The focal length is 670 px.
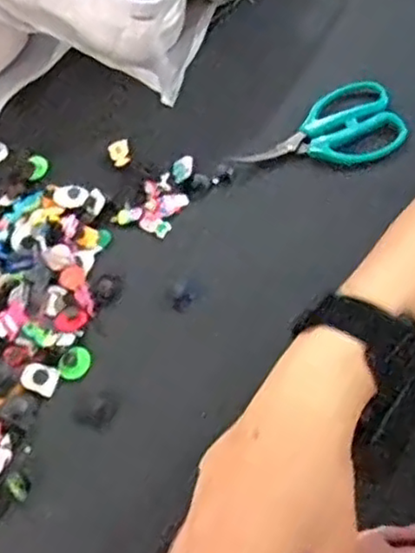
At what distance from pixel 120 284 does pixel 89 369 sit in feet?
0.230

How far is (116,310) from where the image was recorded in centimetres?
55.8

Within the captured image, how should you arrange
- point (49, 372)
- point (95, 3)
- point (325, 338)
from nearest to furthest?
1. point (325, 338)
2. point (49, 372)
3. point (95, 3)

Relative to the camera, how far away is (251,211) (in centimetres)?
57.1

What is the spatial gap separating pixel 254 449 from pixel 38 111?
0.450 m

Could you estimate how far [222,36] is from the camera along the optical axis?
677 millimetres

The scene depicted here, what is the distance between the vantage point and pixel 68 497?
508 millimetres

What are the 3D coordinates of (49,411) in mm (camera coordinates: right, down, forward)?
(-115, 97, 536)

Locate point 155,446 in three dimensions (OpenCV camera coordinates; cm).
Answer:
(-3.6, 12.1, 51.9)

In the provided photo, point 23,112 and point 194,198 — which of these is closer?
point 194,198

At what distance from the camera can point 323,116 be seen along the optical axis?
22.99 inches

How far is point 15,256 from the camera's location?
58.3cm

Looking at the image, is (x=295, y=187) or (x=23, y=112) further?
(x=23, y=112)

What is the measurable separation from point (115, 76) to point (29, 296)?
9.12 inches

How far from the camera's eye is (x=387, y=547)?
1.237 ft

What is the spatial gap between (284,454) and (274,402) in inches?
0.92

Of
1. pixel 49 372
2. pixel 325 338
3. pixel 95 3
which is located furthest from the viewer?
pixel 95 3

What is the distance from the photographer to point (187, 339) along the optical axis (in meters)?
0.539

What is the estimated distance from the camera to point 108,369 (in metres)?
0.543

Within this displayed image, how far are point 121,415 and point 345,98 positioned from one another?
32.3 cm

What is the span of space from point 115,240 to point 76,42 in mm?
209

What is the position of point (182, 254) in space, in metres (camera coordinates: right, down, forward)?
(-0.020, -0.019, 0.565)

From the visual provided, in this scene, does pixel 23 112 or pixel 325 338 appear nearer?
pixel 325 338
